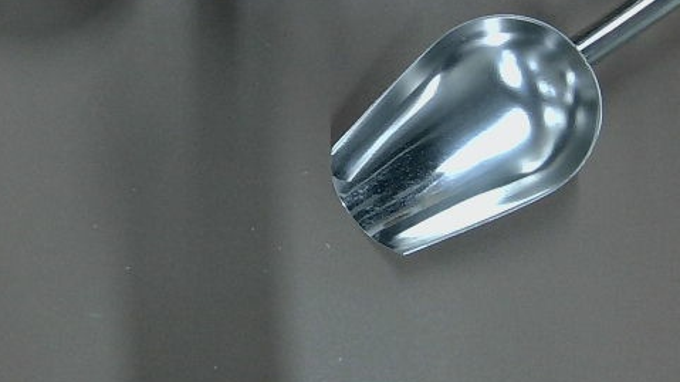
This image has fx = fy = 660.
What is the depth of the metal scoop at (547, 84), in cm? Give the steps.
Actual size ≈ 8.1 cm
Edge pixels: (516, 15), (582, 163)
Size in the image = √((582 - 516)² + (163 - 15)²) = 162 px
Depth = focal length · actual size / size in the image = 660 · 8.1 / 162 = 33.0 cm
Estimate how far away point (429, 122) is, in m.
0.35
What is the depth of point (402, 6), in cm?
37.8
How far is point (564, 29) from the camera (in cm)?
37.4
